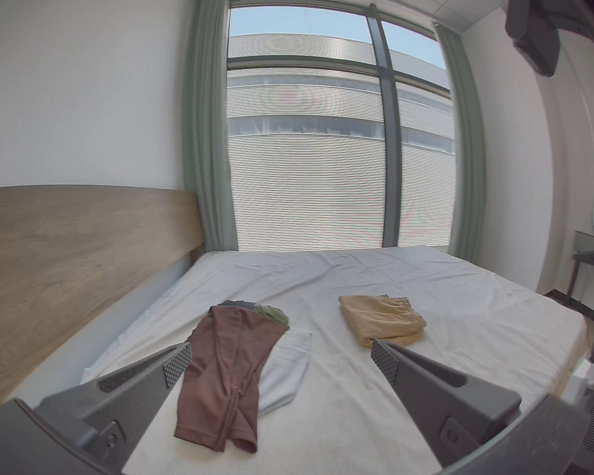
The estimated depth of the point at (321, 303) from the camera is 725 millimeters.
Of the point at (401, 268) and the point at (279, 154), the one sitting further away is the point at (279, 154).
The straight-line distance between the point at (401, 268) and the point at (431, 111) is 1668 millimeters.
